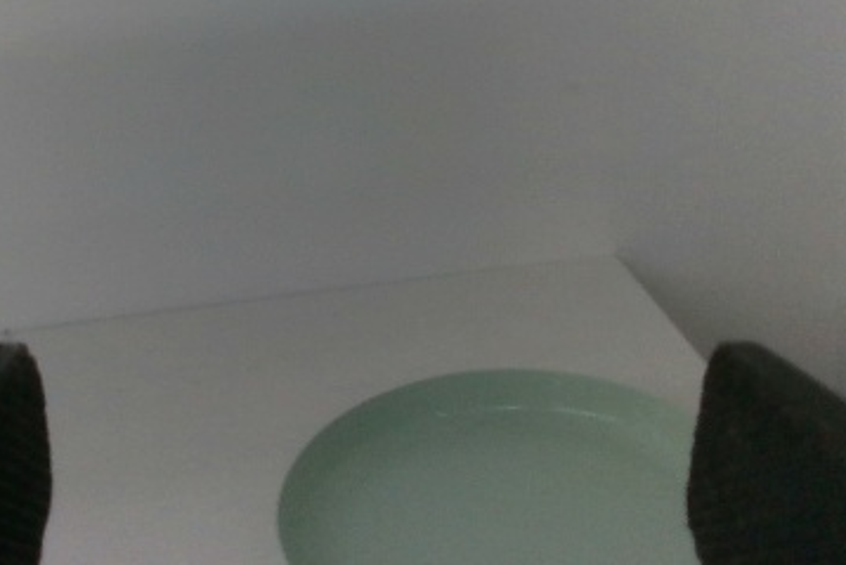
left shift needed to align gripper with the mint green bowl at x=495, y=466? (Y/N)
Answer: N
Along the tool's pointing axis, how far past the tip is the mint green bowl (inches)? A rough figure will do. Use a full sentence.
Answer: Moving straight along its axis, the tool tip reaches the level of the mint green bowl after 12 in.
